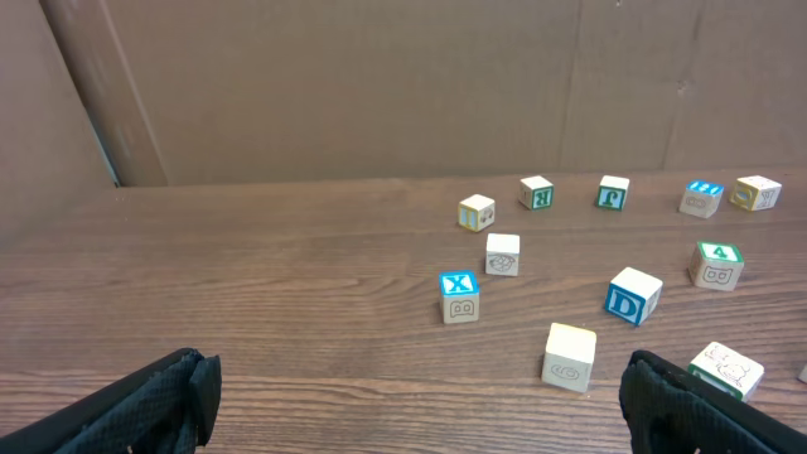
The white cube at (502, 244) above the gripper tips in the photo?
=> Yes.
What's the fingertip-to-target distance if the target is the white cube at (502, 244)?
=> It's 0.307 m.
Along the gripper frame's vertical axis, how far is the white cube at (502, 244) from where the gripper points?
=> You'd move 0.112 m down.
